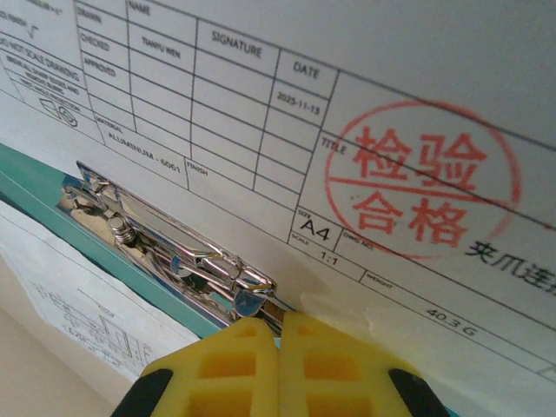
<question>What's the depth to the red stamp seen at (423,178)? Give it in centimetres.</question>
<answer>4.7</answer>
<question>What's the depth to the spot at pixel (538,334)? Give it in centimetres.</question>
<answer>5.2</answer>
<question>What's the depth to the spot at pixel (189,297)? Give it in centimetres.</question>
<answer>11.3</answer>
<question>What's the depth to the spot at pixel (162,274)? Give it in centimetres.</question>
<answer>11.3</answer>
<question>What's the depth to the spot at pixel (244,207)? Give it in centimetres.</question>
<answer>6.8</answer>
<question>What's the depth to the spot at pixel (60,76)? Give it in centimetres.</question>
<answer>7.2</answer>
